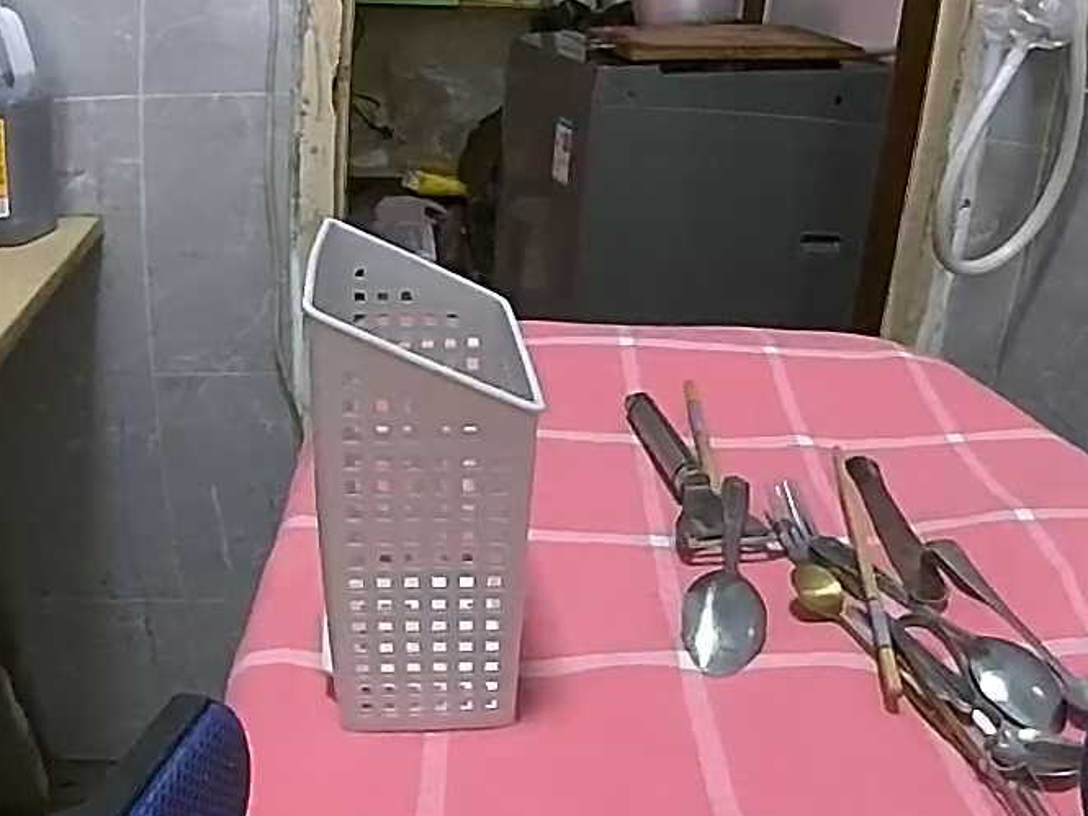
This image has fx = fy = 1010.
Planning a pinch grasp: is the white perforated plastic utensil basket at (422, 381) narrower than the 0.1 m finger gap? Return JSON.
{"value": true}
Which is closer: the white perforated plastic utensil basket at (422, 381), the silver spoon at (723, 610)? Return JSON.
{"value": "white perforated plastic utensil basket"}
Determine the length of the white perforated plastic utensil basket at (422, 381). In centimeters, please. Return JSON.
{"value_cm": 18.8}
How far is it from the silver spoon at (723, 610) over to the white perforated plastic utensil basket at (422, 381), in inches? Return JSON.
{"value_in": 7.7}
